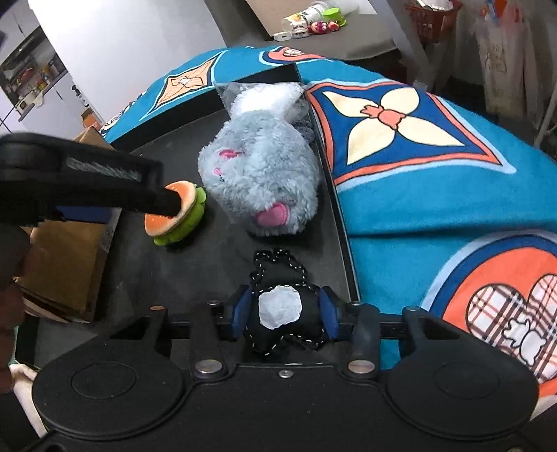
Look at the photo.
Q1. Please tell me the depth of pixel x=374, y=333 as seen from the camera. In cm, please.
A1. around 7.2 cm

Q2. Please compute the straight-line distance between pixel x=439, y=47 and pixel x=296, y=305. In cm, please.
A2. around 60.9 cm

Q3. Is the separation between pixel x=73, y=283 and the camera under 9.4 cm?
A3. no

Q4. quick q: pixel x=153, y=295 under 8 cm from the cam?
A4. no

